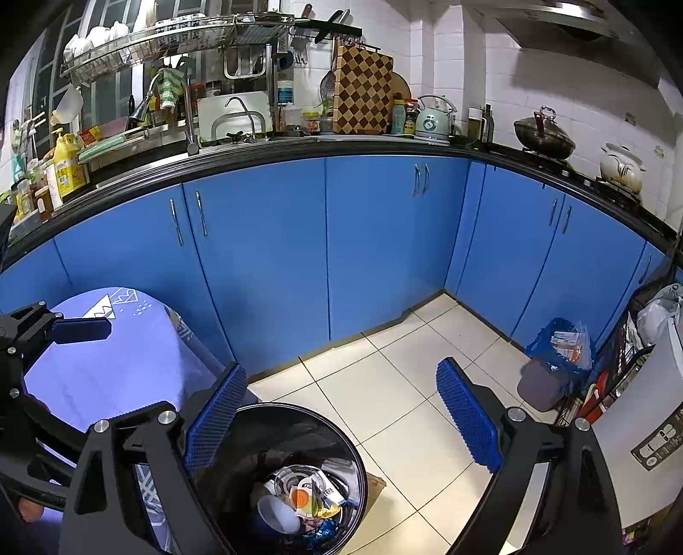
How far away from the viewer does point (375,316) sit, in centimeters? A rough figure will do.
111

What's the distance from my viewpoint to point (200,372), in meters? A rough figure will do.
0.30

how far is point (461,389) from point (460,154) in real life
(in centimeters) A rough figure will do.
110

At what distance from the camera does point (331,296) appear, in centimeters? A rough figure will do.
91

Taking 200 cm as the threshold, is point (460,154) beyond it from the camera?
no

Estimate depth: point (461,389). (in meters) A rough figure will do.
0.09

